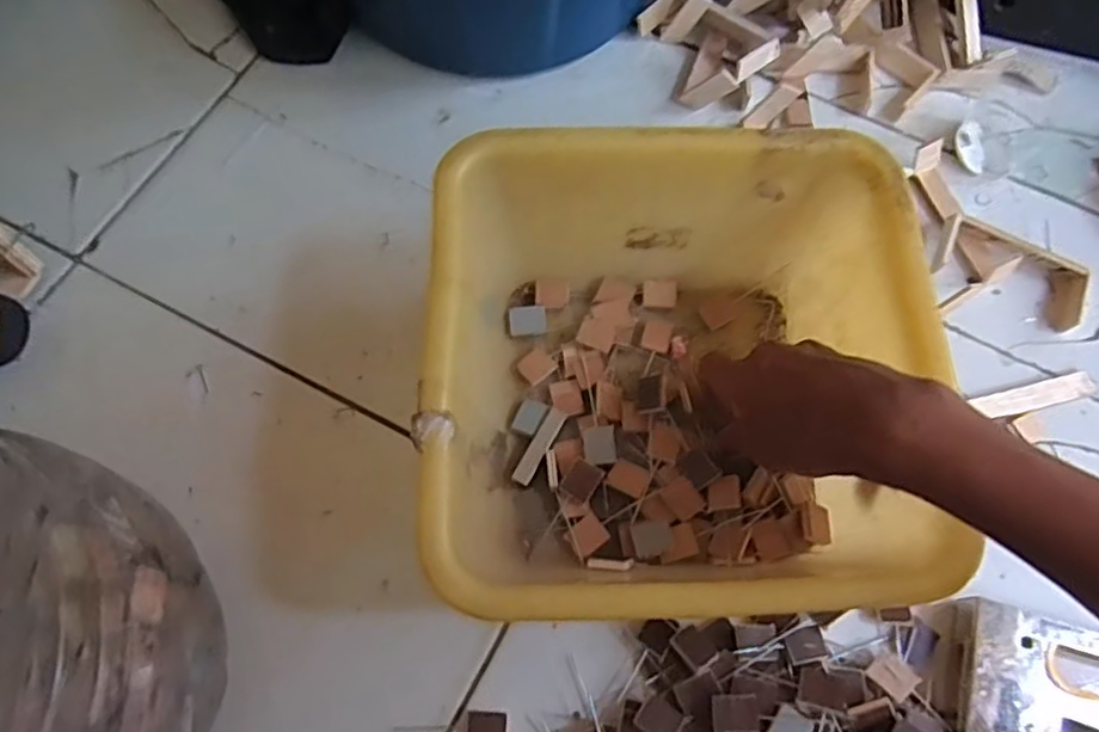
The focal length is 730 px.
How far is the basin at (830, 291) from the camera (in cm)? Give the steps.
Endpoints: (419, 376), (953, 376)
Real span ≈ 31.7 cm
Span in the image = 953 - 419 = 534 px
Depth = focal length * real span / span in the image = 730 * 31.7 / 534 = 43.3 cm
